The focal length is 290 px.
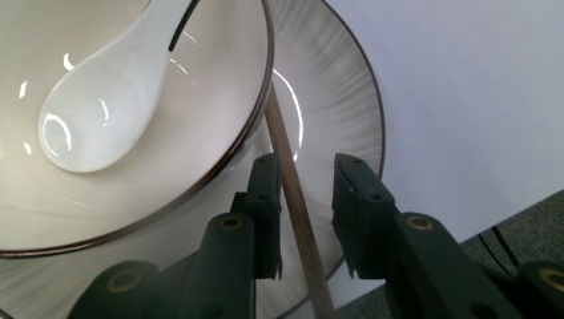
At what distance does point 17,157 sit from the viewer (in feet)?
0.36

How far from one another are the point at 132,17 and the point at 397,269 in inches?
5.08

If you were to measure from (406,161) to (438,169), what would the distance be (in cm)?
1.8

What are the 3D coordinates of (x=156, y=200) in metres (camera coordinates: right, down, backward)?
(-0.053, 0.017, -0.122)

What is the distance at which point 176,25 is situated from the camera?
9.7 centimetres

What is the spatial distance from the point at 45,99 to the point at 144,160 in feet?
0.14

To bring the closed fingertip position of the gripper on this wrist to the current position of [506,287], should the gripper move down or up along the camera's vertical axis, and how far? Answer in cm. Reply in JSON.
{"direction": "down", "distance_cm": 1.8}

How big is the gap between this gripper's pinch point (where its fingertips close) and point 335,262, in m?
0.04

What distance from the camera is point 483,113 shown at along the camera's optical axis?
166 millimetres

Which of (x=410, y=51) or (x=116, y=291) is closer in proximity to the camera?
(x=116, y=291)

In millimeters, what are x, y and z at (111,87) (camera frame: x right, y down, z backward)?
(-67, -28, -113)

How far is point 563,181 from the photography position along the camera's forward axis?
0.528ft

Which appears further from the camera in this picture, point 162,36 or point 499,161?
point 499,161

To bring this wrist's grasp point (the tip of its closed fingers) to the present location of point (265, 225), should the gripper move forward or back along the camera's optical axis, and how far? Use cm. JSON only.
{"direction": "back", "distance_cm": 4.0}

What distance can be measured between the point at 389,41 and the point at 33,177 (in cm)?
18.7

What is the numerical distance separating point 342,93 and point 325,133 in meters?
0.02

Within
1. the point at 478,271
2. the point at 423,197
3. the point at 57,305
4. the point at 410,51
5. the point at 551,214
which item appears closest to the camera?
the point at 478,271

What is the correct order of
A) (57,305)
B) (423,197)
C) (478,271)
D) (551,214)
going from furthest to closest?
(551,214)
(423,197)
(57,305)
(478,271)

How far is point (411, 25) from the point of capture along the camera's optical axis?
0.18m

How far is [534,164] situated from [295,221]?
0.15m

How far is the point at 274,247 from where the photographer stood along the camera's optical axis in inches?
2.87

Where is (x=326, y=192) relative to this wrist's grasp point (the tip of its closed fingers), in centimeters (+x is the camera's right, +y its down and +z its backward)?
(1.3, 0.9, -2.6)

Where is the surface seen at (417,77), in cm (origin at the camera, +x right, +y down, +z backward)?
(7.9, -4.7, -16.8)

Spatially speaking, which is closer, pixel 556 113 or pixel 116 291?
pixel 116 291

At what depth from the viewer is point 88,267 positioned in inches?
4.58

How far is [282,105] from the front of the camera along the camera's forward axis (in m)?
0.15

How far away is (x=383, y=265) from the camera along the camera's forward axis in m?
0.07
